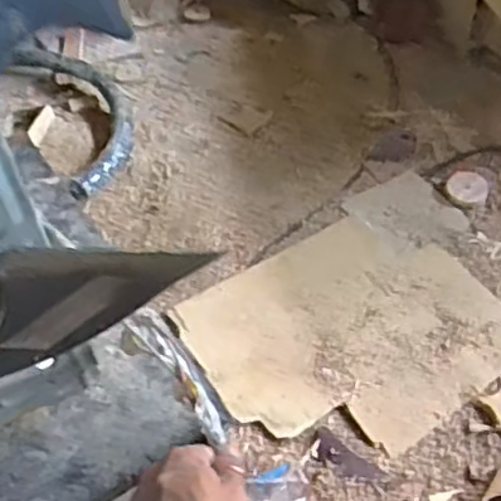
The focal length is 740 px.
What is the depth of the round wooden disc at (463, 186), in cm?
114.5
